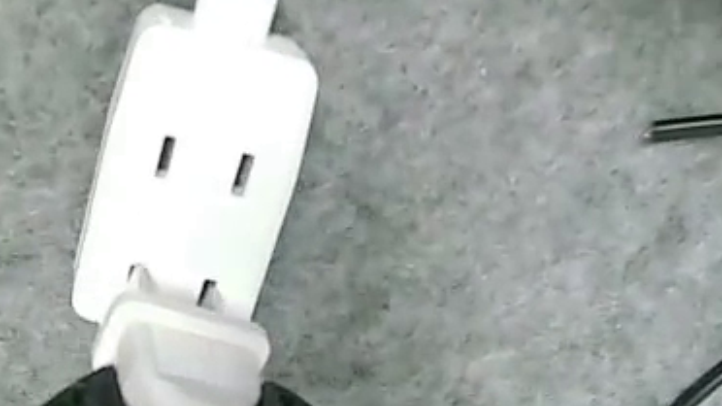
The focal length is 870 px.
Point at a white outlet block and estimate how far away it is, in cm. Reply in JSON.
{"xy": [202, 150], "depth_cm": 12.6}
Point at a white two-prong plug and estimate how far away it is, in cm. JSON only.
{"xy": [181, 377], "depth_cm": 12.1}
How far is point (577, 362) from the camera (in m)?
0.18
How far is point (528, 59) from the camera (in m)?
0.15
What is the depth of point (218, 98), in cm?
12.4
